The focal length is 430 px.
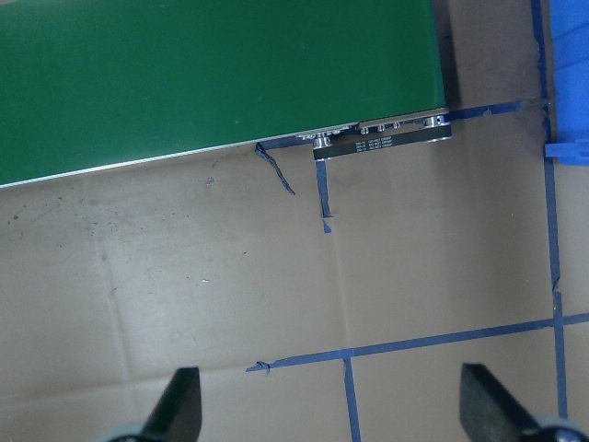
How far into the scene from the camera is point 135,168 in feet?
1.469

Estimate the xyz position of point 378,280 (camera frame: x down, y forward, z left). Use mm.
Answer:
(65, 467, -90)

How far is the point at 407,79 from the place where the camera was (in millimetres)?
369

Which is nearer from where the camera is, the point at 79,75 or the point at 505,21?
the point at 79,75

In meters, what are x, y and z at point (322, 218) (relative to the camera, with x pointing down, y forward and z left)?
(-0.003, 0.457, -0.028)

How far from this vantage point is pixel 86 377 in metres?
0.481

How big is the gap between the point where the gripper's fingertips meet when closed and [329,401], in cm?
35.9

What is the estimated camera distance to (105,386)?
0.483 meters

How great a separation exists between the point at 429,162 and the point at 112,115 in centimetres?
31.0

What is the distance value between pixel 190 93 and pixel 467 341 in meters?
0.388

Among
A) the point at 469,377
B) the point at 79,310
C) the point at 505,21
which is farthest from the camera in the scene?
the point at 79,310

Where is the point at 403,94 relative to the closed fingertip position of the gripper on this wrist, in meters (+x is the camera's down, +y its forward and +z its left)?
(-0.167, 0.210, -0.081)

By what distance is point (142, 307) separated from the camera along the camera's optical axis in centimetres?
47.0

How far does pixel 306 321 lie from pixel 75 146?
28.7 cm

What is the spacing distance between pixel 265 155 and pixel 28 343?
0.338 metres

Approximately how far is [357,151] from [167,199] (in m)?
0.206

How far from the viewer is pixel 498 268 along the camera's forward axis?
465 millimetres

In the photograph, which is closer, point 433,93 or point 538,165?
point 433,93

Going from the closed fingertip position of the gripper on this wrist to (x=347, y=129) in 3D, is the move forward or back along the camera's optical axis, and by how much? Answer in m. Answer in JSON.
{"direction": "forward", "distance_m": 0.224}

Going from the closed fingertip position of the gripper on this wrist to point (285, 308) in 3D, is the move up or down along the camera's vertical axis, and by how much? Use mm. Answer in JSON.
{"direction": "down", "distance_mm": 38}

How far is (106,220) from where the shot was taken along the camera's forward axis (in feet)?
1.495

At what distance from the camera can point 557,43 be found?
1.380 ft

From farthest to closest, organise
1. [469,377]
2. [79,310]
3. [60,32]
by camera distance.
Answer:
[79,310]
[60,32]
[469,377]

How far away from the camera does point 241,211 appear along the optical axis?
45.5cm

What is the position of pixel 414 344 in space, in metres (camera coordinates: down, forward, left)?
(0.138, 0.477, -0.132)

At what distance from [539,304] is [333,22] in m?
0.368
